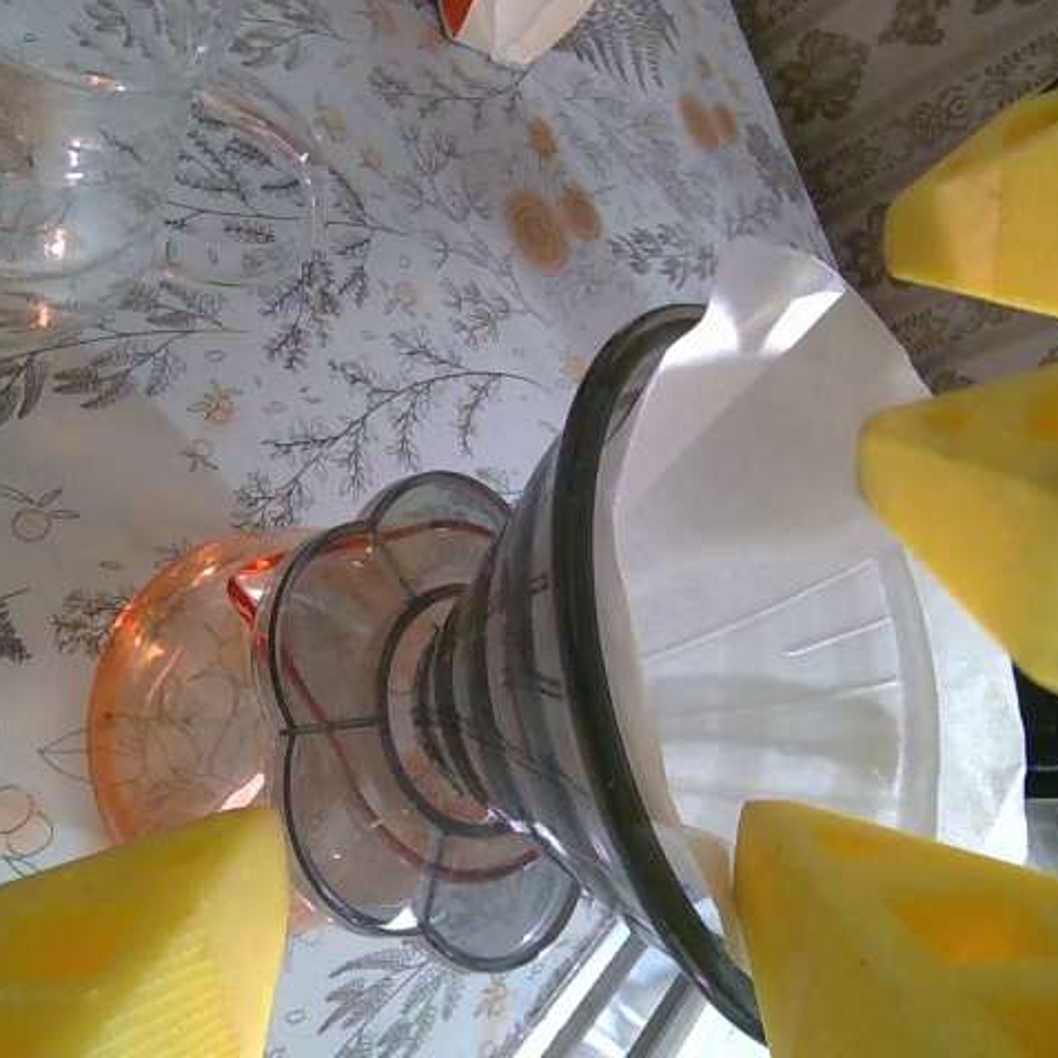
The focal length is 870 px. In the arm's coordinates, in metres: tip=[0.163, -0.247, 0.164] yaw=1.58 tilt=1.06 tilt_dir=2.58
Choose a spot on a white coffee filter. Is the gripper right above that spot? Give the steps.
White coffee filter: pixel (777, 548)
Where the gripper would land: (512, 843)
Offset right in the image ≈ 0.068 m
Offset up in the image ≈ 0.050 m
Image right, in the arm's axes = (cos(yaw), sin(yaw)) = (cos(1.58), sin(1.58)) = (-0.009, 1.000)
Image up, in the arm's axes = (-sin(yaw), cos(yaw)) = (-1.000, -0.009)
Move = offset right × image right + offset up × image up = 0.068 × (-0.009, 1.000) + 0.050 × (-1.000, -0.009) = (-0.051, 0.068) m
Target = tip + move = (0.163, -0.247) + (-0.051, 0.068) = (0.112, -0.179) m
Length of the move = √((-0.051)² + 0.068²) = 0.085 m
Lined up (within 0.02 m)? 0.085 ≥ 0.02, so no
